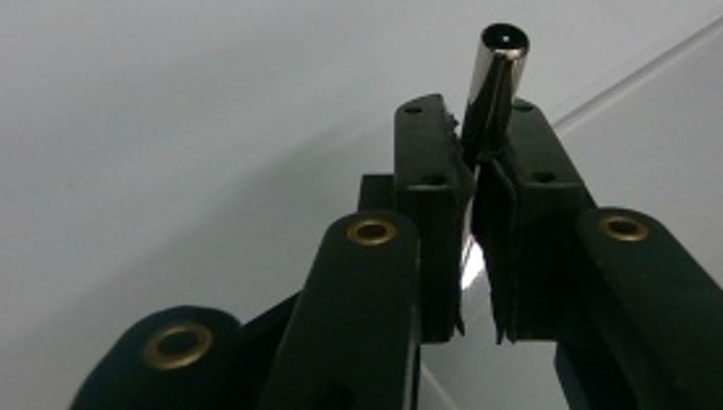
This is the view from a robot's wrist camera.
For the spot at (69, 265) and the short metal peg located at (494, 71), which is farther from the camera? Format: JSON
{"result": "spot at (69, 265)"}

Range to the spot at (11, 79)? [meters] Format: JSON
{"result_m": 0.120}

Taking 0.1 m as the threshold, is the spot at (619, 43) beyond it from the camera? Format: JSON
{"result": true}

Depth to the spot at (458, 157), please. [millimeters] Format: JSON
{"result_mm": 93}

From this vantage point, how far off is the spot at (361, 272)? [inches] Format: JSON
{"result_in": 2.7}

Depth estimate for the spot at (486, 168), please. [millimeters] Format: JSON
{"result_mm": 95}

